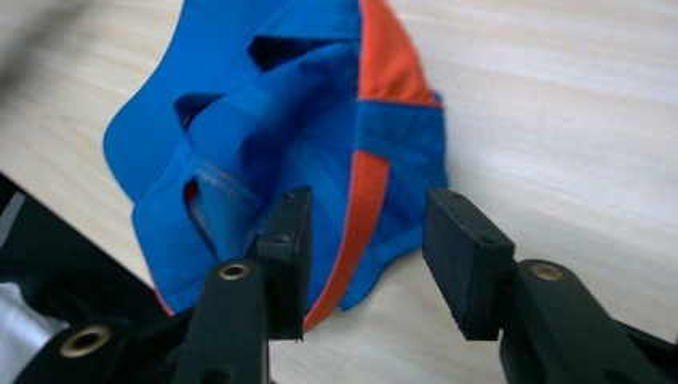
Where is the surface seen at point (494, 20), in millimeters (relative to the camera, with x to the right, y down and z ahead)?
(84, -92, 186)

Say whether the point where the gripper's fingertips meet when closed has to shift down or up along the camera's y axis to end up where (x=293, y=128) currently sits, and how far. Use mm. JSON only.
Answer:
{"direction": "up", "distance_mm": 39}

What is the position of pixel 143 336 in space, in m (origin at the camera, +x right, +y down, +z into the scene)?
(-0.035, 0.026, 0.063)

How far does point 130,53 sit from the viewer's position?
0.297 meters

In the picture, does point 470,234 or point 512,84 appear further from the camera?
point 512,84

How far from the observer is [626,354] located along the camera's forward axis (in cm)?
4.9

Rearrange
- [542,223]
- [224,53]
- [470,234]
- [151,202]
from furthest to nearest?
[224,53] → [151,202] → [542,223] → [470,234]

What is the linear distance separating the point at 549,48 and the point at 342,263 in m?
0.148

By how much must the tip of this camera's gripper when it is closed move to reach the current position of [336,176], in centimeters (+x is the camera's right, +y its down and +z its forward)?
(-1.0, -1.4, 6.9)

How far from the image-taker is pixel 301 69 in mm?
169

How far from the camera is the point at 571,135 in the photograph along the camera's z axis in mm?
155

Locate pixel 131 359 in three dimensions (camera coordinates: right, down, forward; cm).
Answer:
(-3.5, 2.8, 5.8)

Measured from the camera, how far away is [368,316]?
163mm

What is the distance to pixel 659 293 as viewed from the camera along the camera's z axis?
129 mm

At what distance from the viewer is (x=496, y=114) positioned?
0.558ft

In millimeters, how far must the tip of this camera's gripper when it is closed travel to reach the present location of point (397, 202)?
38

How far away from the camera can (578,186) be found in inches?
5.85

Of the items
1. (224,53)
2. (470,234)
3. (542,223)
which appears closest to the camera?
(470,234)

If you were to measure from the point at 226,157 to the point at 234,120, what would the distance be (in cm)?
1.8

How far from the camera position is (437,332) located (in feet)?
0.494

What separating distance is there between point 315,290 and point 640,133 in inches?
6.22

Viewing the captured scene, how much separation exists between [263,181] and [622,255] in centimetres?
15.8

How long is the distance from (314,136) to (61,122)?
25.8 centimetres

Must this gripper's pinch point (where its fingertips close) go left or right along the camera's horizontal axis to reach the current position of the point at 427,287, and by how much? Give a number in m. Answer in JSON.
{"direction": "right", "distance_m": 0.032}

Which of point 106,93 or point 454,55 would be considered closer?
point 454,55

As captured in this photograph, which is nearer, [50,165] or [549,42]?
[549,42]

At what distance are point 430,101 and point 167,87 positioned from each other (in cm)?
21.9
